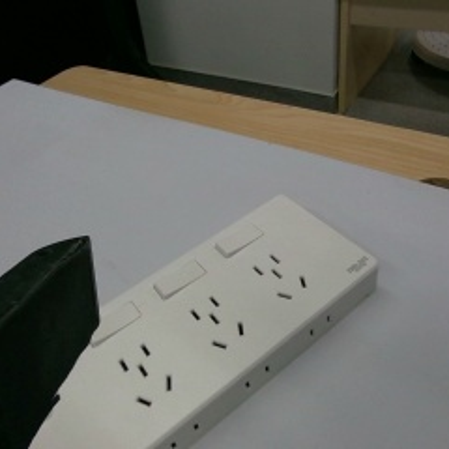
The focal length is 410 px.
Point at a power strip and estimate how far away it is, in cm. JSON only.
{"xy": [223, 328], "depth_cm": 21.2}
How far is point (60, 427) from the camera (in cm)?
18.5
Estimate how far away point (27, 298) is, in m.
0.067
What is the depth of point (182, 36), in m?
1.663
